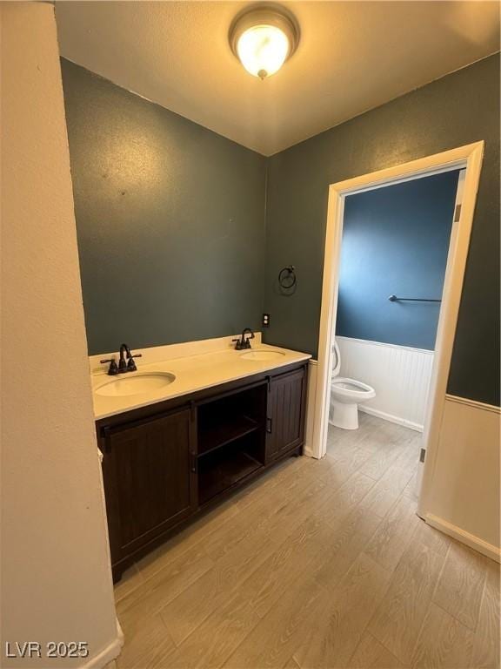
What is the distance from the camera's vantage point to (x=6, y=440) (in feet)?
2.19

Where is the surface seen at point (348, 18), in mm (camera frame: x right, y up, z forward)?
(413, 1331, 1110)

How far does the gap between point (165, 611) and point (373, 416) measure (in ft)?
8.30

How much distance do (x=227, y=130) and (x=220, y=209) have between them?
0.53 meters

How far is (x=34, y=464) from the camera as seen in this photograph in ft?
2.35

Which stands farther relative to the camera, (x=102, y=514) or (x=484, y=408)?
(x=484, y=408)

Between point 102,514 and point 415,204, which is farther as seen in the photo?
point 415,204

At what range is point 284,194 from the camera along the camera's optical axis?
2174 millimetres

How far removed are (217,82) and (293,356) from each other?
5.76 ft

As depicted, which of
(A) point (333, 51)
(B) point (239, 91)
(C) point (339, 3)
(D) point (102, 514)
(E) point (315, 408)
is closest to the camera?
(D) point (102, 514)

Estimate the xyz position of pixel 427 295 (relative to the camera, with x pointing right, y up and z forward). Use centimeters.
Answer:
(171, 37, 254)

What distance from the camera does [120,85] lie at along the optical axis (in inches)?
58.2

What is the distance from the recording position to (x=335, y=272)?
6.43 feet

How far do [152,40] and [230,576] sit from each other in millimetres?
2573

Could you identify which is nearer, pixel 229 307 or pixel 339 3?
pixel 339 3

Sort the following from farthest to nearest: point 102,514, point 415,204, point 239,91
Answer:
point 415,204
point 239,91
point 102,514

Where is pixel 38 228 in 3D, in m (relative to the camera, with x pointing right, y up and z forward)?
(-0.52, 0.26, 0.64)

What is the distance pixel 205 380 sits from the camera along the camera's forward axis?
1496mm

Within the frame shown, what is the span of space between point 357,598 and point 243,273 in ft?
6.89

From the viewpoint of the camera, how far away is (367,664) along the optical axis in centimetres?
99

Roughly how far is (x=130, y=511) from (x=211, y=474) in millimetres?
624

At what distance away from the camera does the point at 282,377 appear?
190cm

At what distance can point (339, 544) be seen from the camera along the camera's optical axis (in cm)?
146
